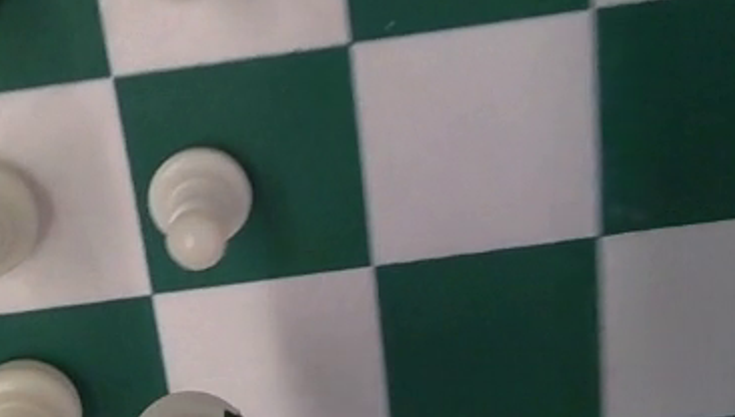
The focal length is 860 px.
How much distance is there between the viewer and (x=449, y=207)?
145mm

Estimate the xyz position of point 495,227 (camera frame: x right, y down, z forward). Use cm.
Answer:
(2.0, 0.3, 14.7)

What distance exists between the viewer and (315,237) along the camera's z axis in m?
0.14

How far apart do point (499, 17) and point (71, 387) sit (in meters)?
0.09

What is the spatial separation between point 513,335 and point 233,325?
47 millimetres

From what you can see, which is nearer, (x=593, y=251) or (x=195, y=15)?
(x=195, y=15)

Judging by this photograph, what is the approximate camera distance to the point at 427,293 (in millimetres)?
149

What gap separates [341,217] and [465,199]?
0.066ft

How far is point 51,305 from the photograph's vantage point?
13.8 cm

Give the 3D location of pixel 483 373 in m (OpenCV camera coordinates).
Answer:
(0.019, 0.028, 0.155)

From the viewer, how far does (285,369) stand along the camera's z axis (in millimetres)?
149

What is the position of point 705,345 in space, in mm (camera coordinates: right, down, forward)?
(56, 23, 160)

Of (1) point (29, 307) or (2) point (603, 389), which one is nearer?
(1) point (29, 307)

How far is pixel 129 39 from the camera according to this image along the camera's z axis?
127 millimetres

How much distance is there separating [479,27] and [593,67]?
0.75 inches

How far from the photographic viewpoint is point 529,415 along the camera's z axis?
16.0 centimetres

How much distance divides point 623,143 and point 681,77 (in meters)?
0.01

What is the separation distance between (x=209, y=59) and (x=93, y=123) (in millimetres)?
21

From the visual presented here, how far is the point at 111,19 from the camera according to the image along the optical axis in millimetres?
126

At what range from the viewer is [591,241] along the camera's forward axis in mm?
151
